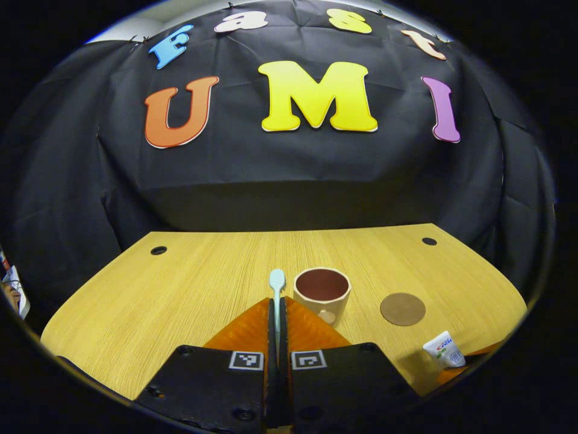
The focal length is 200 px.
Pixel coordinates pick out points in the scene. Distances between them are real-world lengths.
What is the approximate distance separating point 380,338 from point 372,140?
545 mm

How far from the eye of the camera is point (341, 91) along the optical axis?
44.1cm

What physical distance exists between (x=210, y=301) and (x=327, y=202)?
42.5cm

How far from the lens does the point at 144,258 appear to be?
1.261 feet

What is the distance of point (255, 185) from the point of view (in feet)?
1.742

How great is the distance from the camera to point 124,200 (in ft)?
1.673

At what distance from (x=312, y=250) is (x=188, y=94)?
25.77 inches

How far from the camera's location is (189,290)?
0.303 metres

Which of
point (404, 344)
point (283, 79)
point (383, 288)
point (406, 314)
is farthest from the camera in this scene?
point (283, 79)

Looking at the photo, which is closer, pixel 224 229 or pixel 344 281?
pixel 344 281

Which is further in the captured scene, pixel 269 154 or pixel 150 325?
pixel 269 154

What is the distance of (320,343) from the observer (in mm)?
78

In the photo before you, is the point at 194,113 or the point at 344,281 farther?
the point at 194,113

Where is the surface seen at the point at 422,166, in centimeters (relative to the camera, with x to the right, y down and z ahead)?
(43.9, -18.9, 49.9)

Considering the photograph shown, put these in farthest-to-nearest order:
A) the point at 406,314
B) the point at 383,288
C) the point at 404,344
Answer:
the point at 383,288
the point at 406,314
the point at 404,344

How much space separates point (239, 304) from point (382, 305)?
24.2 cm

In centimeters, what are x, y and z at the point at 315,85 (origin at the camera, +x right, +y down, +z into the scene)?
(8.3, -43.3, 43.5)

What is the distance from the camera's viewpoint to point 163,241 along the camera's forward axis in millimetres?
483

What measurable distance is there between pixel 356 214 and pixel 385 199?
0.108 m

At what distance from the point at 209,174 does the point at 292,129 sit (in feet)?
0.917

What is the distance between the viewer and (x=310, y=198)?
55.0 centimetres

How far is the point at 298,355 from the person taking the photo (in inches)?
2.50

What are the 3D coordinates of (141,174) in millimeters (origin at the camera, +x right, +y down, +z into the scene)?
(-488, -167, 489)
